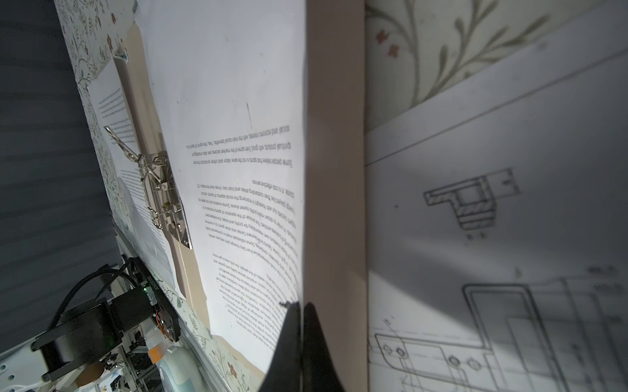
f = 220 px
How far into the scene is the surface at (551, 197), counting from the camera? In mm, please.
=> 61 mm.
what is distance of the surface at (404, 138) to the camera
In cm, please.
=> 8.1 cm.
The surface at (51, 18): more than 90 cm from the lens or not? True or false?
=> False.
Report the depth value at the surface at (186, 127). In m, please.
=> 0.170 m.
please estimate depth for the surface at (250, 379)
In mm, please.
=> 231 mm.
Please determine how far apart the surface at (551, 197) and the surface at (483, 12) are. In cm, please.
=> 5.1 cm.
